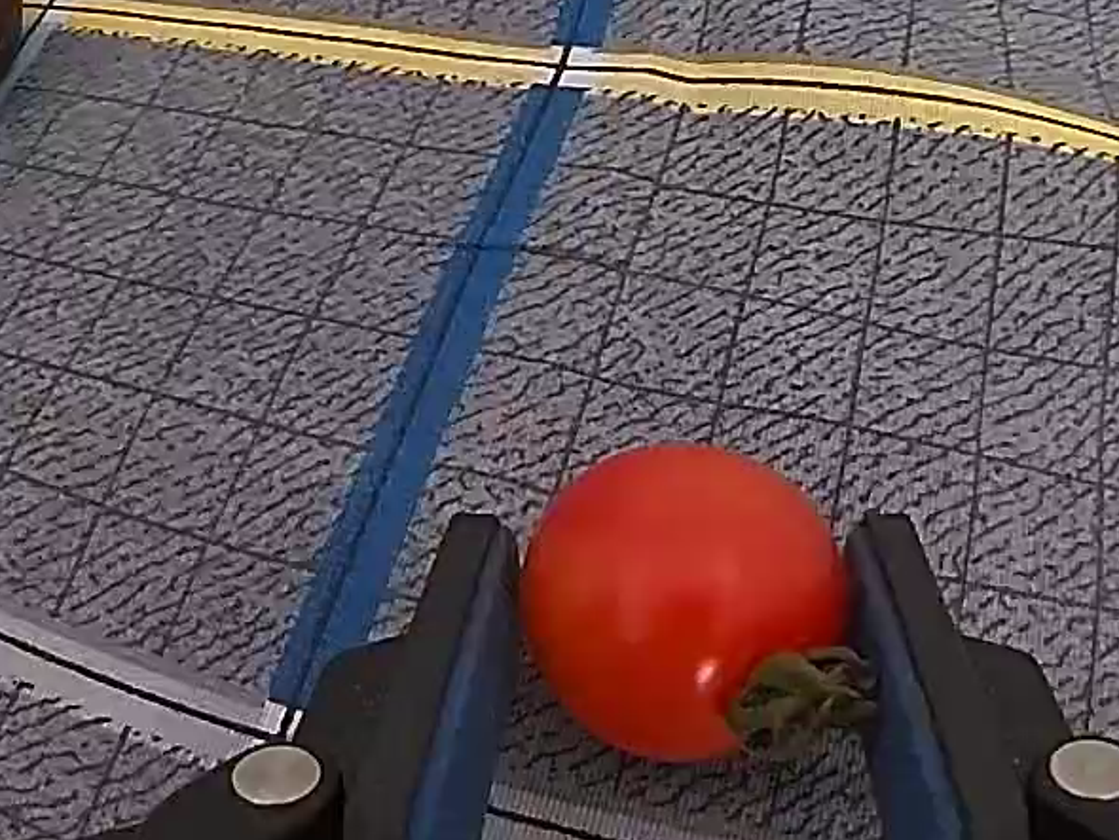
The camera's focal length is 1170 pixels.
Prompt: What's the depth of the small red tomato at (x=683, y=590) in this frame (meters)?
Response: Roughly 0.101 meters.

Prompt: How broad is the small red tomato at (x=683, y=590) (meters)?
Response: Roughly 0.030 meters.

